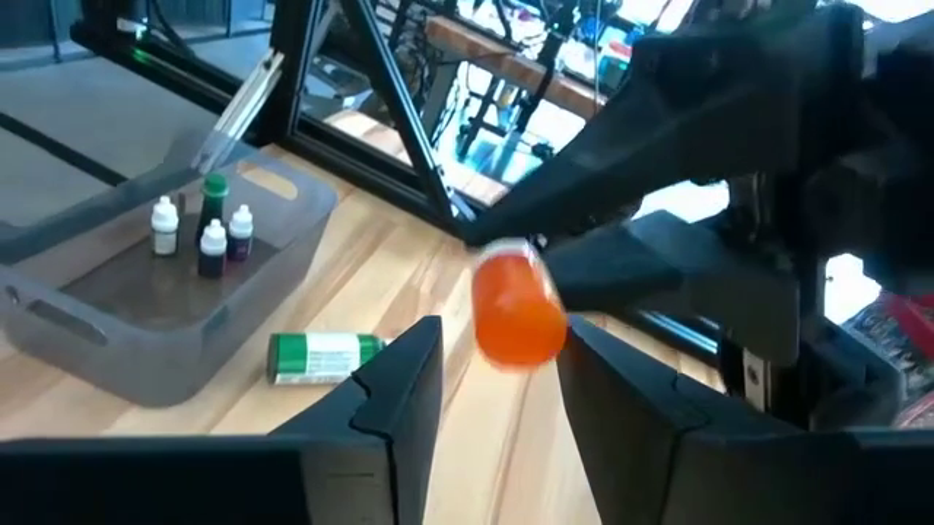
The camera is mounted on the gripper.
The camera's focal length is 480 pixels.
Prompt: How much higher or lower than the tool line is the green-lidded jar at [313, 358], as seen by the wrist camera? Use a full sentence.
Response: The gripper's vertical error to the green-lidded jar at [313, 358], expressed in its own frame, is 4.8in down.

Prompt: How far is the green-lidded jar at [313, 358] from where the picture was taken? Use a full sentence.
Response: The green-lidded jar at [313, 358] is at a depth of 12.7in.

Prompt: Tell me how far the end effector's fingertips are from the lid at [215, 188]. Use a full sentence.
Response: The lid at [215, 188] lies roughly 13.8in from the fingertips.

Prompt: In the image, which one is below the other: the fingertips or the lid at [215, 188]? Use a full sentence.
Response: In the image, the fingertips are below the lid at [215, 188].

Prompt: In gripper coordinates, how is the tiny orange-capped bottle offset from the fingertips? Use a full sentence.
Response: To touch the tiny orange-capped bottle, the robot must shift its gripper 0.0in right, 0.5in up and 0.5in back.

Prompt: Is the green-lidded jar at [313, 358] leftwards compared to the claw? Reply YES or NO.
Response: YES

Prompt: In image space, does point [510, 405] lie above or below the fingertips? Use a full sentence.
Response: Point [510, 405] appears below the fingertips in the frame.

